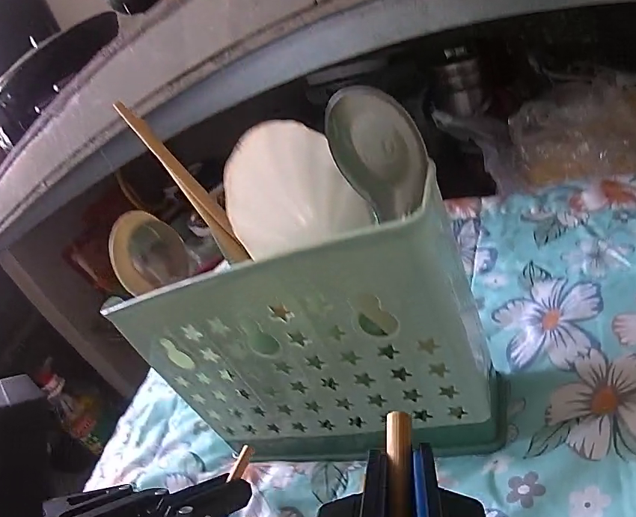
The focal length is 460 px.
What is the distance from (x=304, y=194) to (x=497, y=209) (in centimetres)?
23.3

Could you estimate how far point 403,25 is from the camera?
0.299 meters

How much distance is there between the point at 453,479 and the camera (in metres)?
0.202

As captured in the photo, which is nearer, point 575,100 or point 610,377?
point 610,377

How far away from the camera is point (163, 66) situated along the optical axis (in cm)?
35.6

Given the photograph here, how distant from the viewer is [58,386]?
103.9 centimetres

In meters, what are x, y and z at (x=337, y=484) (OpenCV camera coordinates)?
(0.008, 0.126, 0.236)

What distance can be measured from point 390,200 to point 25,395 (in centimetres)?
17.0

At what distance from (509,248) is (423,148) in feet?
0.584

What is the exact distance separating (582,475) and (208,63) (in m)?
0.370

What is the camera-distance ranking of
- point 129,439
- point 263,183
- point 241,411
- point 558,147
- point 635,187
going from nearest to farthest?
point 263,183 < point 241,411 < point 635,187 < point 129,439 < point 558,147

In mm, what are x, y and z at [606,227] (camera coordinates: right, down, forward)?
(208, -31, 291)

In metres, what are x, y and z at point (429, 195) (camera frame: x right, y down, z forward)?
(0.039, -0.023, 0.162)

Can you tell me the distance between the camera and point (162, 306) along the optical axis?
0.216m

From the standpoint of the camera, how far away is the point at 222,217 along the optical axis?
250 mm

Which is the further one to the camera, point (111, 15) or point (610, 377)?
point (111, 15)

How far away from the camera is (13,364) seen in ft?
4.212

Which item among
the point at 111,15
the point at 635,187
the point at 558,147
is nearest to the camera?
the point at 635,187

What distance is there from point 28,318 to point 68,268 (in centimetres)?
55.6

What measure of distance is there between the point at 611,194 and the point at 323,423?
0.287m

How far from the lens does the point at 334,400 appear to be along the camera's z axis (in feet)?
0.746

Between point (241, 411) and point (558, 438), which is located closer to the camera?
point (558, 438)

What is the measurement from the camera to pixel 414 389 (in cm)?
20.6
